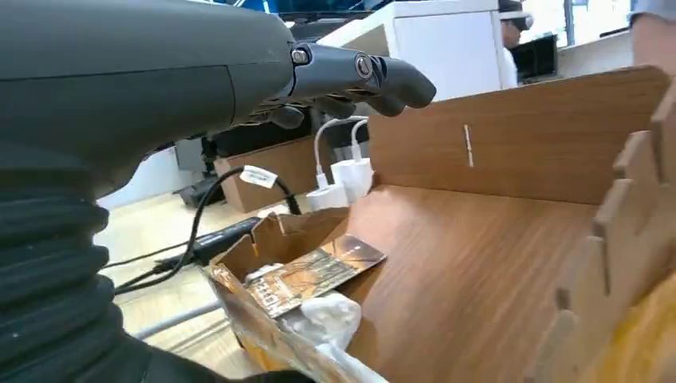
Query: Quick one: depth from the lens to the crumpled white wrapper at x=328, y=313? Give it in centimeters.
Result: 17.5 cm
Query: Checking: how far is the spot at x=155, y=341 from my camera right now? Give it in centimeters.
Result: 27.4 cm
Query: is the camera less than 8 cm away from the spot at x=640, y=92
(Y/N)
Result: N
